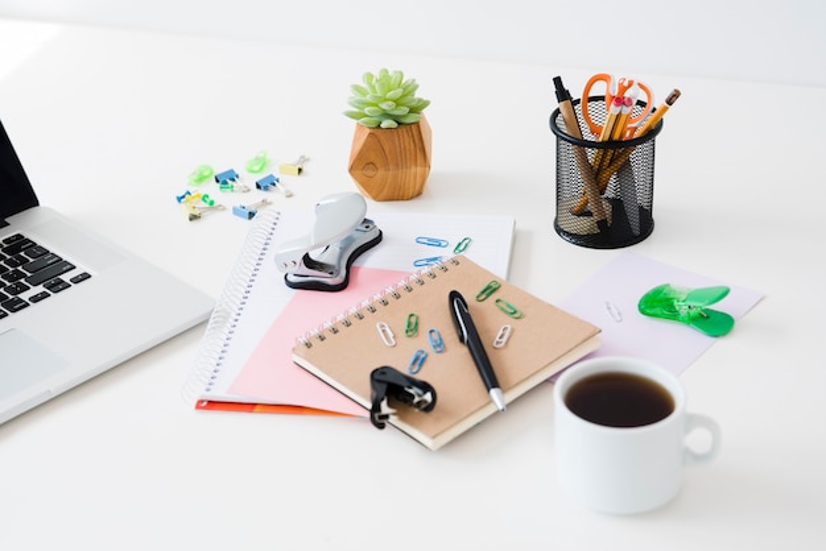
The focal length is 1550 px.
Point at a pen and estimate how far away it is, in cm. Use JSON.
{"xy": [581, 156], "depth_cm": 131.8}
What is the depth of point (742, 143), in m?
1.496
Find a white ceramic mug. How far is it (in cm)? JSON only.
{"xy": [626, 448], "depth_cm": 103.5}
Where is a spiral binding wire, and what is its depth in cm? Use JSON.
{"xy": [231, 306], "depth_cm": 129.9}
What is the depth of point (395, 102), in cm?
139.6
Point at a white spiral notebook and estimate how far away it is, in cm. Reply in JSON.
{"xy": [290, 313], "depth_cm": 128.0}
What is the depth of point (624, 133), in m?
1.310
